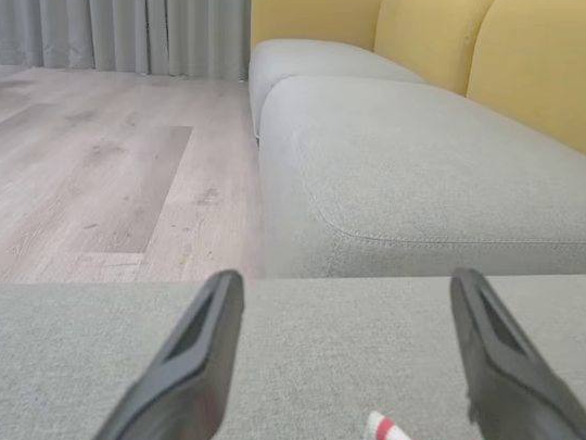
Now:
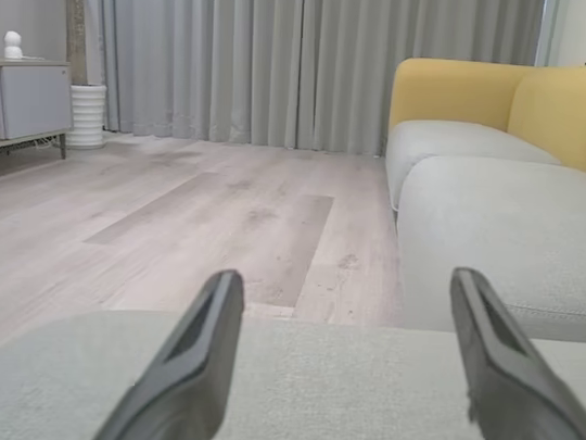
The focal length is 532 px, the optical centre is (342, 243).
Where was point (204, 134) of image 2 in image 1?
[37, 59]
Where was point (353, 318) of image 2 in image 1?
[212, 260]
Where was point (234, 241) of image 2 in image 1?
[73, 182]
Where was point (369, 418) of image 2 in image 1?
hidden
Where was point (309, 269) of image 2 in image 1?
[162, 209]
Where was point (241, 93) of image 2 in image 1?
[78, 11]
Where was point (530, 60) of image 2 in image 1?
out of view
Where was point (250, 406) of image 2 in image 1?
out of view
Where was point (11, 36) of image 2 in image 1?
out of view
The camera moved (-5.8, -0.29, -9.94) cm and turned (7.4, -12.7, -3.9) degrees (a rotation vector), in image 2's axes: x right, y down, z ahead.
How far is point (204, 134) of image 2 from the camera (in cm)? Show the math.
Match in image 1: (37, 59)
Lens distortion: small
With the camera's turn undone = (37, 59) rotated by (-7.4, 12.7, 3.9) degrees = (195, 132)
Disparity in x = 195 - 204 = -9 px, too small to triangulate
Depth by eye ~ 374.6 cm
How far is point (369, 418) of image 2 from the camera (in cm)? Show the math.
Match in image 1: hidden, so can't triangulate
Depth by eye ~ 33.2 cm
